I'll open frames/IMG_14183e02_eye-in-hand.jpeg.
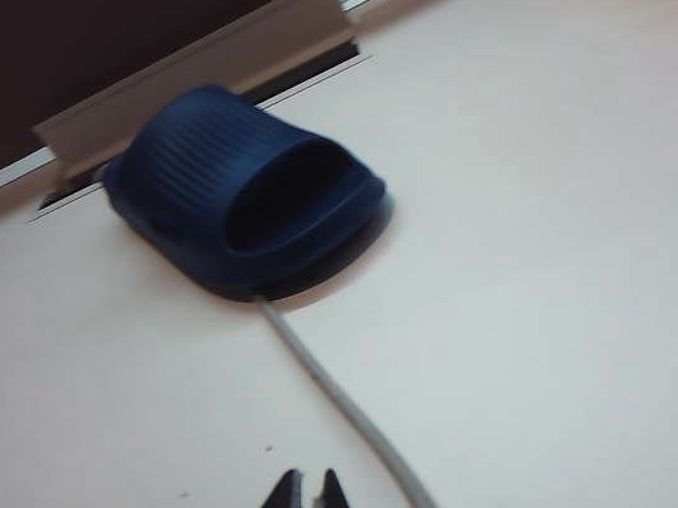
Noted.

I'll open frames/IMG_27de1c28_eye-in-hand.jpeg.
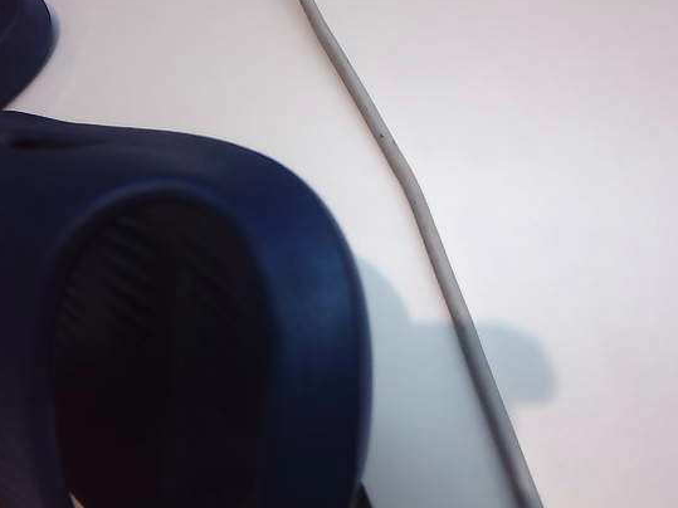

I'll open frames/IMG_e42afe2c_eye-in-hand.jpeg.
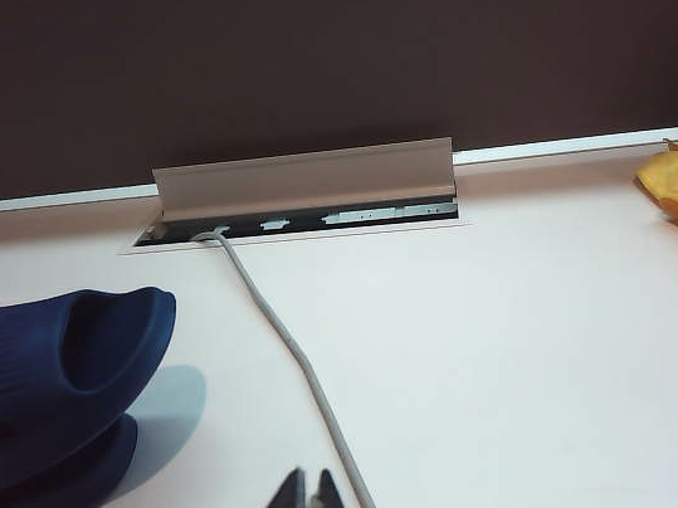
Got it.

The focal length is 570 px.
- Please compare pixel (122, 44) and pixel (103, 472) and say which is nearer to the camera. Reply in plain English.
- Pixel (103, 472) is in front.
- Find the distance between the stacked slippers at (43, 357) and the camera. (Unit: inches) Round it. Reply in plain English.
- I'd estimate 13 inches.
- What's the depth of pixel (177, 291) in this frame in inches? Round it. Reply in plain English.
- Approximately 23 inches.
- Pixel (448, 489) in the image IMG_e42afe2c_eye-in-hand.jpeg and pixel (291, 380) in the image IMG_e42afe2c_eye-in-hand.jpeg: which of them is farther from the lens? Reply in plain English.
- Pixel (291, 380) in the image IMG_e42afe2c_eye-in-hand.jpeg is more distant.
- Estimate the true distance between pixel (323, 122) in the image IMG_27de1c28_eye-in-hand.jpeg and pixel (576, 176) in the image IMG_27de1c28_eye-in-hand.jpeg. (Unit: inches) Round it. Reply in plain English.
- Approximately 5 inches.
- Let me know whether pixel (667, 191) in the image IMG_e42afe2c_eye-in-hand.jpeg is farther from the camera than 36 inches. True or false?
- false
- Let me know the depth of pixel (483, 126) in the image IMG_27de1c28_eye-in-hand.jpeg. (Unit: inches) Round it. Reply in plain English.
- 10 inches or so.
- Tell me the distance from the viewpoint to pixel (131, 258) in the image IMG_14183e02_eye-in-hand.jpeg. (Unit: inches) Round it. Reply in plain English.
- That's 17 inches.
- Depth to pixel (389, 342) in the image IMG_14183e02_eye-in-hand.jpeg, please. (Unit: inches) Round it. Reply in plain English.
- Close to 10 inches.
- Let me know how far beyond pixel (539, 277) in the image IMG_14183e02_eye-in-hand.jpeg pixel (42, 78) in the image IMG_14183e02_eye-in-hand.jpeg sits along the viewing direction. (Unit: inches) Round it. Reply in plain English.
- Pixel (42, 78) in the image IMG_14183e02_eye-in-hand.jpeg sits 16 inches further back.
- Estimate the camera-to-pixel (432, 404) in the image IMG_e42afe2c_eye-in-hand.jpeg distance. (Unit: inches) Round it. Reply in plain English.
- Close to 15 inches.
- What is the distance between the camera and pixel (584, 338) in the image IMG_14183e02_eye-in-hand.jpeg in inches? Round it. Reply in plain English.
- Roughly 8 inches from the viewpoint.
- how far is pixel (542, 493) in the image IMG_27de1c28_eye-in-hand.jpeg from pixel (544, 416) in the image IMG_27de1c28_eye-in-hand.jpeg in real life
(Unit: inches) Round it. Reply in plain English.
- About 1 inch, straight-line.
